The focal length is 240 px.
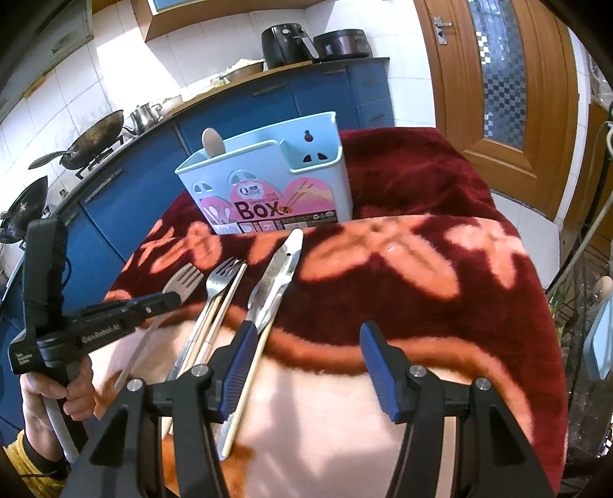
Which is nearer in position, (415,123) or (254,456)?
(254,456)

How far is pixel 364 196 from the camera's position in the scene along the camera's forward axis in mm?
281

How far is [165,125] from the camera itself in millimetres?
519

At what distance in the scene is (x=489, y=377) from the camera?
104 millimetres

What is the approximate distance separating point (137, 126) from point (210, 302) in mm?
1066

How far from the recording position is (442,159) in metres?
0.270

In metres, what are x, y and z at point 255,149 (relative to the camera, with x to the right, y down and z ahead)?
(-0.048, -0.107, 0.194)

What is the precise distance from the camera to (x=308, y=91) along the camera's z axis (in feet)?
2.570

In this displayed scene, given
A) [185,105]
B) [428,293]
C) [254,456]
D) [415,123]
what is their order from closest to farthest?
[254,456], [428,293], [185,105], [415,123]

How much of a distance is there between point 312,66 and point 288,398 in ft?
3.611

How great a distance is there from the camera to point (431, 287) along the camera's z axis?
16.3cm

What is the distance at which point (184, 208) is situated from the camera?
0.405m

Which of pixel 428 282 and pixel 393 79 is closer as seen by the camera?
pixel 428 282

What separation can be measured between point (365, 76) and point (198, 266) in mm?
1285

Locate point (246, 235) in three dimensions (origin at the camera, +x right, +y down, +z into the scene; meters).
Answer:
(-0.073, -0.037, 0.277)

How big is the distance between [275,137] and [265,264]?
0.485 feet

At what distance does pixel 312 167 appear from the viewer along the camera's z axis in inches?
8.06

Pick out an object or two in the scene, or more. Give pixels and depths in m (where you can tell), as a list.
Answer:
- spoon handle (213, 142): 0.199 m
- wooden door (510, 88)
- fork (180, 282): 0.212 m
